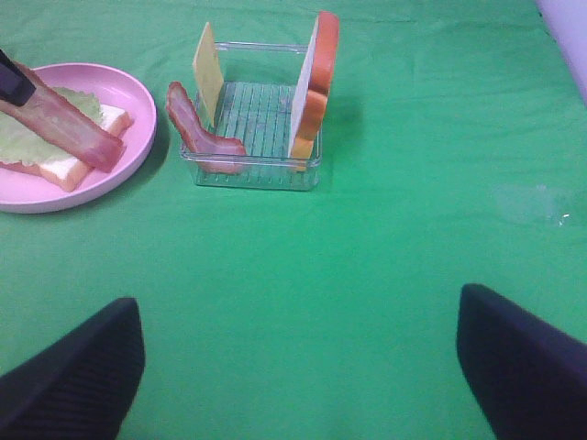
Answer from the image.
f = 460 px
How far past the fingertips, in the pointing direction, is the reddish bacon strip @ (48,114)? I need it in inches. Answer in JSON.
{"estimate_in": 13}
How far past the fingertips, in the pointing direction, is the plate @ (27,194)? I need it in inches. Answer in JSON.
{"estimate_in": 12}
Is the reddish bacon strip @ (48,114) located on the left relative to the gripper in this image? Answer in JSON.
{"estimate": true}
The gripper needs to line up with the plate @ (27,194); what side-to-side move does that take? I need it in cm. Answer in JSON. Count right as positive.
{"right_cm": -25}
